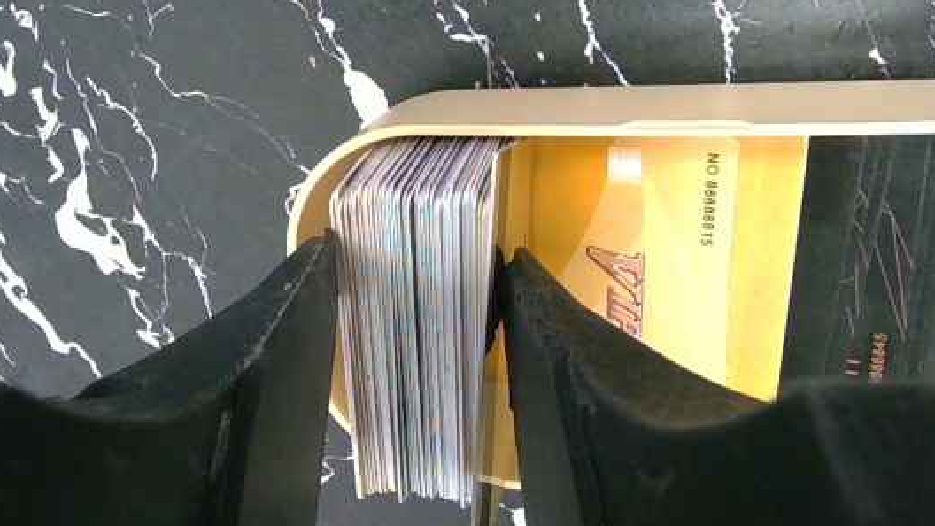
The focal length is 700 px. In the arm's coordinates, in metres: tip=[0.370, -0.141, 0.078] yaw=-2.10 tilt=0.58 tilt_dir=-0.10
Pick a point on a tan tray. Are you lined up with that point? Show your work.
Tan tray: at (854, 108)
Where the gripper would land: (421, 255)
Offset right in the picture ≈ 0.083 m
Offset up in the picture ≈ 0.034 m
Picture right, in the arm's axes = (cos(yaw), sin(yaw)) = (cos(-2.10), sin(-2.10)) = (-0.505, -0.863)
Picture up, in the arm's axes = (-sin(yaw), cos(yaw)) = (0.863, -0.505)
Move = offset right × picture right + offset up × picture up = 0.083 × (-0.505, -0.863) + 0.034 × (0.863, -0.505) = (-0.013, -0.089) m
Goal = tip + move = (0.370, -0.141) + (-0.013, -0.089) = (0.357, -0.230) m
Length of the move = √((-0.013)² + (-0.089)²) = 0.090 m
Lined up (within 0.02 m)? 0.090 ≥ 0.02, so no
